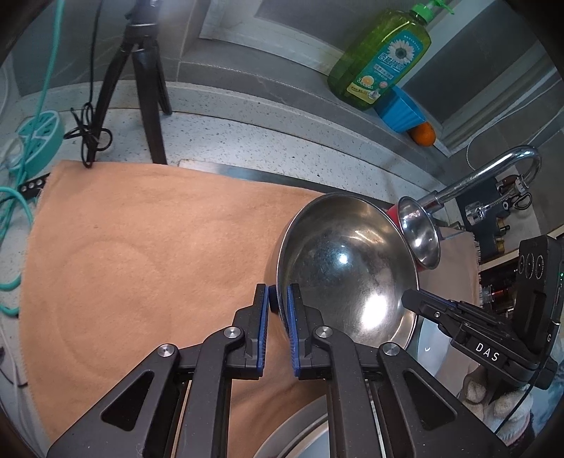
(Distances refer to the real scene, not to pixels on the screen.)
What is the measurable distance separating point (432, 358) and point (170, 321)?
32.5 cm

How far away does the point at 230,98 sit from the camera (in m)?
0.26

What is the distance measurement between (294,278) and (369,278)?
76mm

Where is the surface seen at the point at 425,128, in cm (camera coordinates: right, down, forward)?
(33.5, -23.9, 36.3)

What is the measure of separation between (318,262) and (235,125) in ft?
0.83

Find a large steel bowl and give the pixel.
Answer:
[345,267]

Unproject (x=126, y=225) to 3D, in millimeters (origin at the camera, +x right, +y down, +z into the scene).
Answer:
(-136, -7, 160)

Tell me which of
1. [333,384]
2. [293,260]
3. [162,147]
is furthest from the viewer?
[162,147]

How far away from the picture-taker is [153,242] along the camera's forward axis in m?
0.17

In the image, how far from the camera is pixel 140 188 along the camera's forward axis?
0.578 feet

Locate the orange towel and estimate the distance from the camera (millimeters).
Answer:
(140, 254), 159 millimeters

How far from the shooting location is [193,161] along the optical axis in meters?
0.25

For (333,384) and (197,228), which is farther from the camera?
(197,228)

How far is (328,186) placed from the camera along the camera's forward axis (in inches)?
13.03

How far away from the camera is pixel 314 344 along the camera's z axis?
7.4 centimetres

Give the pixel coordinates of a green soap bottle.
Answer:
(381, 59)

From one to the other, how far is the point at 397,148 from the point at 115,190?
0.49m

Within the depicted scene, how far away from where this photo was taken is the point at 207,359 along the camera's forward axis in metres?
0.06

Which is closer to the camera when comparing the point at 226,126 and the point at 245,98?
the point at 245,98

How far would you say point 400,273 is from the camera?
177 mm

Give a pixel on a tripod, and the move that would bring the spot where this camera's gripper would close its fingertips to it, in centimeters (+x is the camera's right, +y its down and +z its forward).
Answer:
(140, 81), offset (-11.5, -16.3, -1.0)
